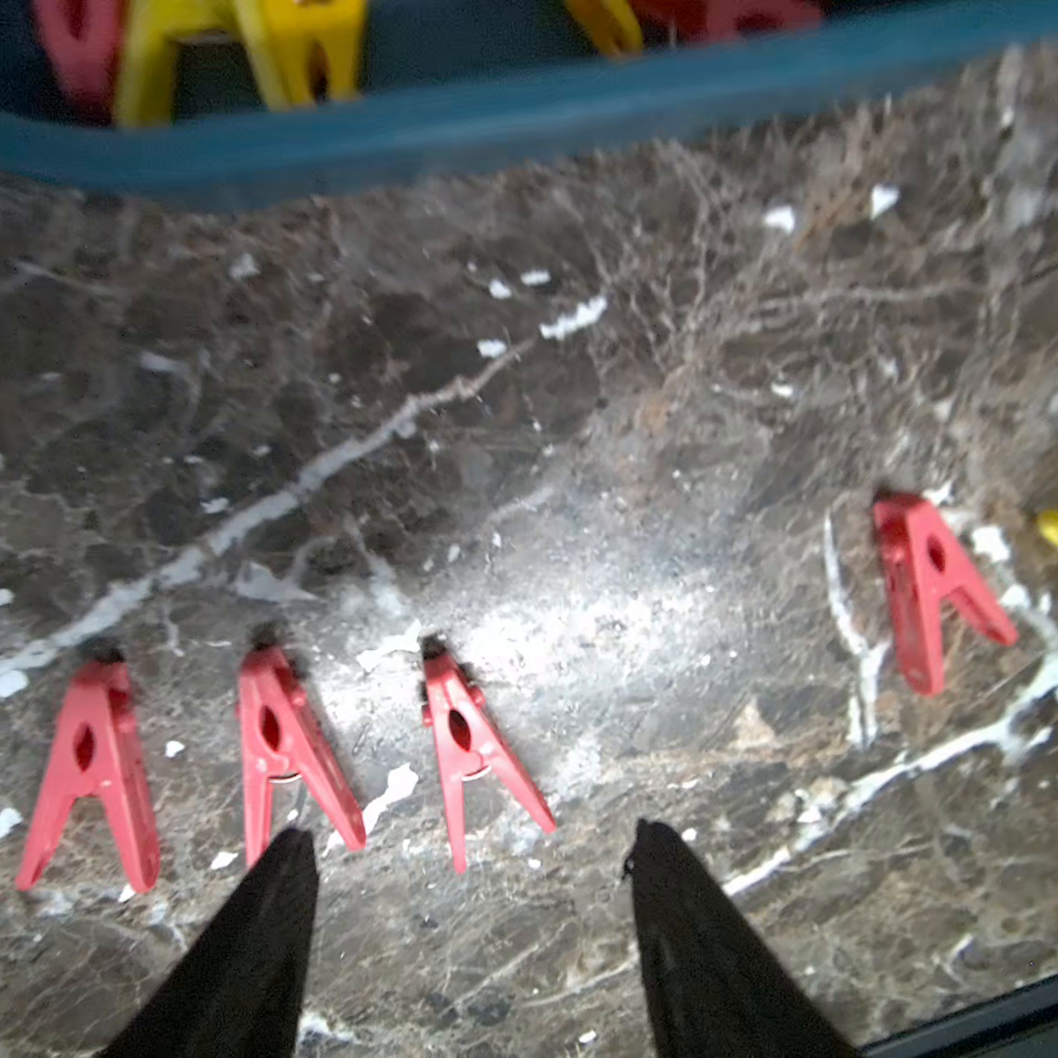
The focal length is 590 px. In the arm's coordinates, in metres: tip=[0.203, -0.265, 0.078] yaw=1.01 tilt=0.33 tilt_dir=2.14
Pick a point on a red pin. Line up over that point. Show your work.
Red pin: pixel (471, 747)
Spot straight below the gripper: (432, 689)
Offset right in the picture ≈ 0.010 m
Offset up in the picture ≈ -0.016 m
Picture right, in the arm's axes = (cos(yaw), sin(yaw)) = (cos(1.01), sin(1.01)) = (0.532, 0.847)
Picture up, in the arm's axes = (-sin(yaw), cos(yaw)) = (-0.847, 0.532)
Move = offset right · picture right + offset up · picture up = 0.010 · (0.532, 0.847) + (-0.016) · (-0.847, 0.532) = (0.019, 0.000) m
New position = tip + move = (0.203, -0.265) + (0.019, 0.000) = (0.222, -0.265) m
Distance to move = √(0.019² + 0.000²) = 0.019 m
Lined up before the move (within 0.02 m)? 0.019 < 0.02, so yes
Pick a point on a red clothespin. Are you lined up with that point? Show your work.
Red clothespin: pixel (94, 765)
Spot straight below the gripper: (432, 689)
Offset right in the picture ≈ -0.080 m
Offset up in the picture ≈ -0.012 m
Picture right, in the arm's axes = (cos(yaw), sin(yaw)) = (cos(1.01), sin(1.01)) = (0.532, 0.847)
Picture up, in the arm's axes = (-sin(yaw), cos(yaw)) = (-0.847, 0.532)
Move = offset right · picture right + offset up · picture up = -0.080 · (0.532, 0.847) + (-0.012) · (-0.847, 0.532) = (-0.032, -0.074) m
New position = tip + move = (0.203, -0.265) + (-0.032, -0.074) = (0.171, -0.339) m
Distance to move = √((-0.032)² + (-0.074)²) = 0.081 m
Lined up (within 0.02 m)? 0.081 ≥ 0.02, so no
